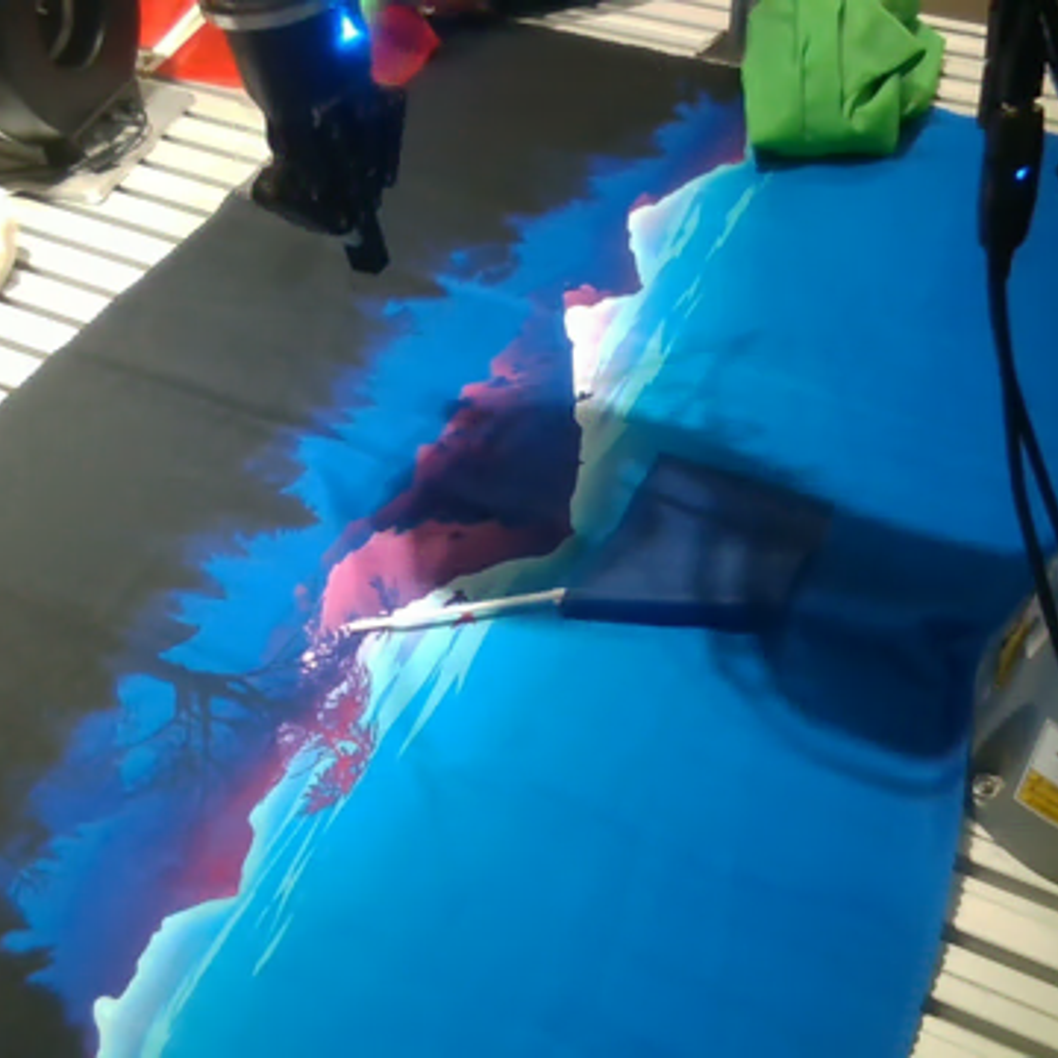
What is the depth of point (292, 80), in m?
0.710
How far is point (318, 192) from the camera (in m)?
0.788
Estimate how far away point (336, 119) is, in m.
0.758
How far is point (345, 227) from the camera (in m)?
0.788
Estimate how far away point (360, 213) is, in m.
0.795
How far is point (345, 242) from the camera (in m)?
0.812
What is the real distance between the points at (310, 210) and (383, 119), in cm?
8.8
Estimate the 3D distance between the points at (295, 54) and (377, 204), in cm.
12.3
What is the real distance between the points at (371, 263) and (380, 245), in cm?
1.3
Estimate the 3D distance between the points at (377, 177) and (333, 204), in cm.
3.0
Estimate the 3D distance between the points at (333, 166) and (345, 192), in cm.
1.8
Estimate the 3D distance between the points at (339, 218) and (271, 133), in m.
0.063
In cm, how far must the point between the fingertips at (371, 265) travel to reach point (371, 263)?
1.6
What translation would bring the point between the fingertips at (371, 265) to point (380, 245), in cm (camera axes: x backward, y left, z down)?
1.3, -0.7, -1.0
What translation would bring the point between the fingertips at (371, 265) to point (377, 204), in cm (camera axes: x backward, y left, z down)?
3.1, -0.7, -3.1
